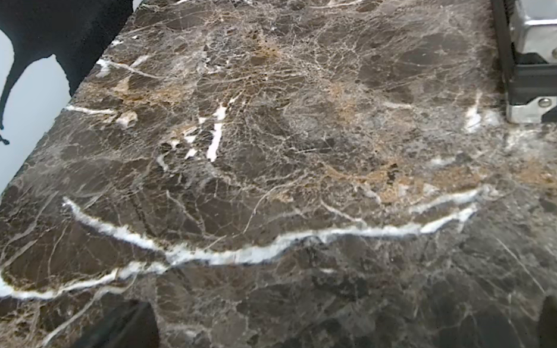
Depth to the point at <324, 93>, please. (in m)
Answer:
0.240 m.
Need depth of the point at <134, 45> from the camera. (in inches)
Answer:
13.1 in.
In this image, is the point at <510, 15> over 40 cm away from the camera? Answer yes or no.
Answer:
No.
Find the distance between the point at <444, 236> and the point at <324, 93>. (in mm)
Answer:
107 mm.
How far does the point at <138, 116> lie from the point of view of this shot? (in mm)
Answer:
283 mm.
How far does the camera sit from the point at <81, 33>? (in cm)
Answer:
36.1 cm.
